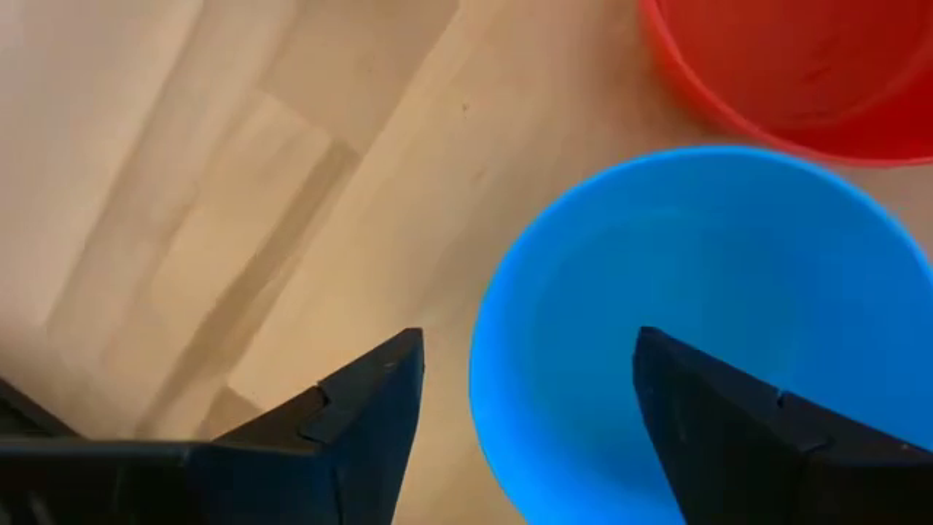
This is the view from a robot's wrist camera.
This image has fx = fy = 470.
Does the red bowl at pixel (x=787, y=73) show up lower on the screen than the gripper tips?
No
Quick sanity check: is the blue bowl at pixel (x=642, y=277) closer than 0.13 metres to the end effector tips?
Yes
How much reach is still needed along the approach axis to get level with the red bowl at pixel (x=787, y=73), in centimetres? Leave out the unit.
6.9
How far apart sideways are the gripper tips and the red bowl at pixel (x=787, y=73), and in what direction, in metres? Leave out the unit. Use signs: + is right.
+0.093
